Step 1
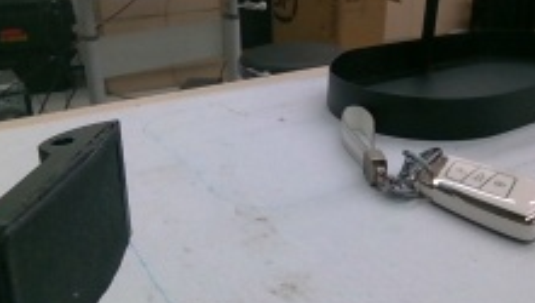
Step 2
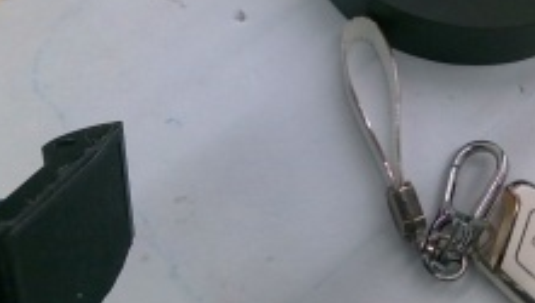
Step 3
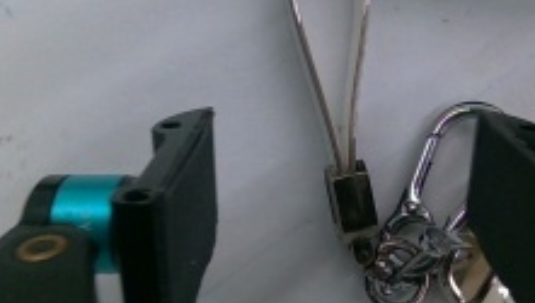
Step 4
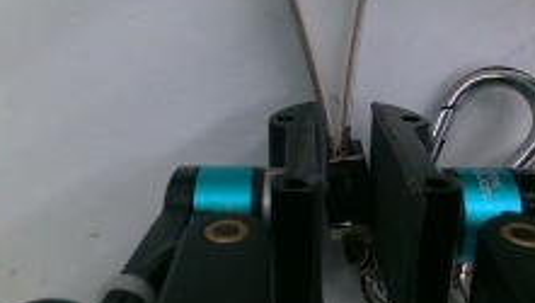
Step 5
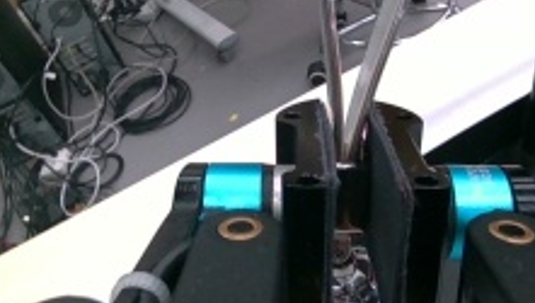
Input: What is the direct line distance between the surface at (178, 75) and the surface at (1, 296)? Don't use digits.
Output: one hundred twenty-seven centimetres
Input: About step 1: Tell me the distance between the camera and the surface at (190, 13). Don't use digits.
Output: two hundred thirty-seven centimetres
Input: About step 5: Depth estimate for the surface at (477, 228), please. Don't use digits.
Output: seven centimetres
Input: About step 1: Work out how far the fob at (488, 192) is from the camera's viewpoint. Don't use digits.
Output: twenty-five centimetres
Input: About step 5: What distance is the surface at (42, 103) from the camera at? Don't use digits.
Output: one hundred forty-two centimetres
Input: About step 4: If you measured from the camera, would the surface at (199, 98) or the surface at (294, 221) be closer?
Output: the surface at (294, 221)
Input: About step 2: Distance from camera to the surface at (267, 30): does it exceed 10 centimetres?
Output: yes
